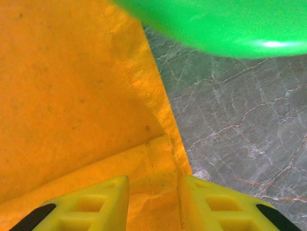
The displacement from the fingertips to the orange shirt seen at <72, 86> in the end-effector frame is 5.7 centimetres left, 3.3 centimetres up and 5.4 centimetres forward.
